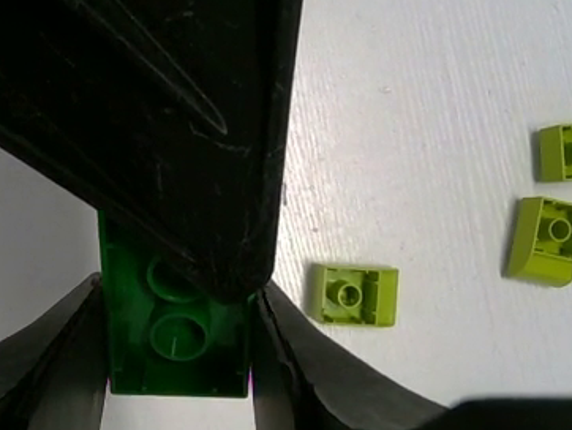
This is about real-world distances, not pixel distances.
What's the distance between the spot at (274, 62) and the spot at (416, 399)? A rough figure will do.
About 5cm.
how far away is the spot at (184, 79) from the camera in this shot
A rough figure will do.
About 9cm.
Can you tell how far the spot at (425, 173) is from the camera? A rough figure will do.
About 37cm.
